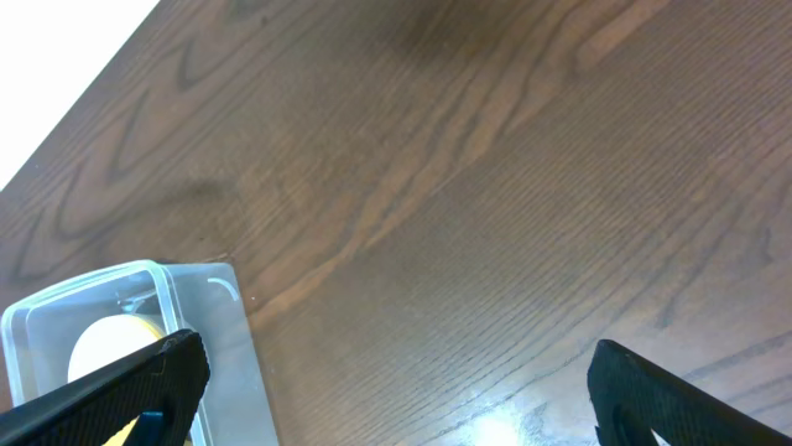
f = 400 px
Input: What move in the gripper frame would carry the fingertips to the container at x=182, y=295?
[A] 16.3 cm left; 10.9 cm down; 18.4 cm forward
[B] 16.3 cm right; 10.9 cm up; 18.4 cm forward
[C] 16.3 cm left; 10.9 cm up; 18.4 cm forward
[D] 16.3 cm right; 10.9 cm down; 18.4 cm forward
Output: A
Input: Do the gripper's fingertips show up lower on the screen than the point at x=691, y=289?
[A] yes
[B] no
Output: A
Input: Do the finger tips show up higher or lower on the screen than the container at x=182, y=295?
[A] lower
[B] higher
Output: A
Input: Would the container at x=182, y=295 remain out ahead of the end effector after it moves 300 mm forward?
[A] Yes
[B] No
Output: B
